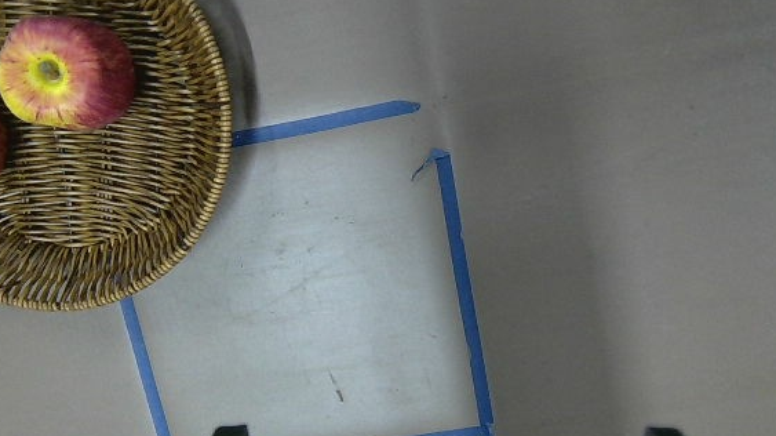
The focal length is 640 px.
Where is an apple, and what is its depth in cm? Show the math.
Pixel: (65, 69)
Edge pixels: (65, 17), (65, 127)
Apparent span = 127 − 17 = 110 px
Real span ≈ 6.0 cm
Depth = focal length × real span ÷ apparent span = 640 × 6.0 ÷ 110 = 34.9 cm
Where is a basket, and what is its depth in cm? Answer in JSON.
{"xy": [90, 214], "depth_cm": 43.9}
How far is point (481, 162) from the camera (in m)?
0.424
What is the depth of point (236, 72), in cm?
41.8
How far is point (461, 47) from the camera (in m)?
0.407
